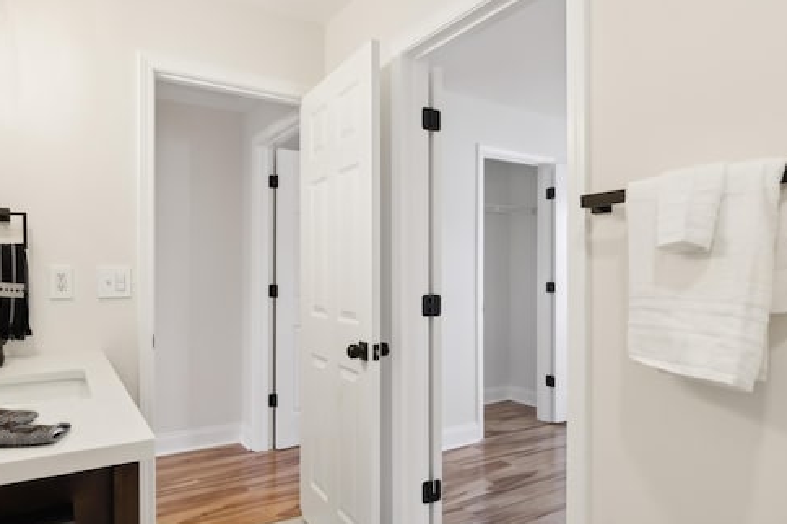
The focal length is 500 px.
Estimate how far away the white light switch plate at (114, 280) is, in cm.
208.2
